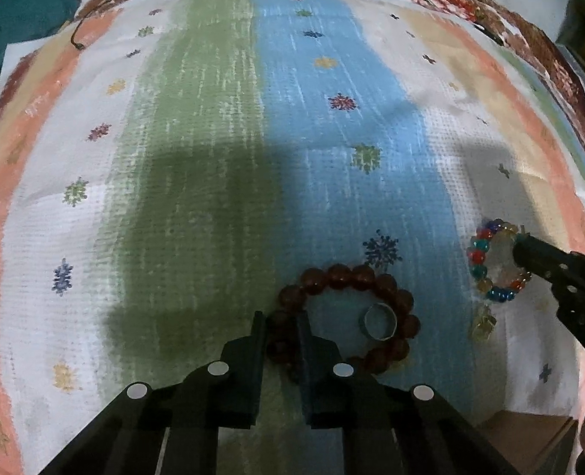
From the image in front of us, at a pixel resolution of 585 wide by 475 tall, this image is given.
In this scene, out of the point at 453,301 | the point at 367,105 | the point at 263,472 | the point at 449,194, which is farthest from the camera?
the point at 367,105

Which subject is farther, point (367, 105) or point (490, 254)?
point (367, 105)

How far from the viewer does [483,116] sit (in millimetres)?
190

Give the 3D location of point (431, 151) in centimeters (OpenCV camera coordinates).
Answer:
(9.9, -6.3, 16.2)

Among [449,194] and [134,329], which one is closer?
[134,329]

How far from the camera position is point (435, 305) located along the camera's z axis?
5.07 inches

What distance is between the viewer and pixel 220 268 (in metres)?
0.122

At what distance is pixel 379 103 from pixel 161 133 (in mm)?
158

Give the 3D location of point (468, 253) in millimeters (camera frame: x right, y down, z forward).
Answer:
(112, 8, 140)

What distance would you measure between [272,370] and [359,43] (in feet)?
0.961

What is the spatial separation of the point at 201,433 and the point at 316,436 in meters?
0.081

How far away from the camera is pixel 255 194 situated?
138 millimetres

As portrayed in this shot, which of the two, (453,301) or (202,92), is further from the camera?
(202,92)

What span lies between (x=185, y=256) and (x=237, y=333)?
0.151 ft

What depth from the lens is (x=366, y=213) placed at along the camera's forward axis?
142 mm

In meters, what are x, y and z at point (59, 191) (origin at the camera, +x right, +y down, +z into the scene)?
(-0.160, -0.036, 0.127)

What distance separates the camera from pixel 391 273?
0.435 feet

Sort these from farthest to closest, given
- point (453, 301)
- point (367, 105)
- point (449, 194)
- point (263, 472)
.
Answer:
point (367, 105), point (449, 194), point (453, 301), point (263, 472)

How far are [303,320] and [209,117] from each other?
140mm

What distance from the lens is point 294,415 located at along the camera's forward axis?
0.102m

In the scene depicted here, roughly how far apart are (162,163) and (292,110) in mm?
91

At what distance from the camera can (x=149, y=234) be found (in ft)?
0.406

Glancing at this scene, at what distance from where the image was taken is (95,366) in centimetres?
9.5
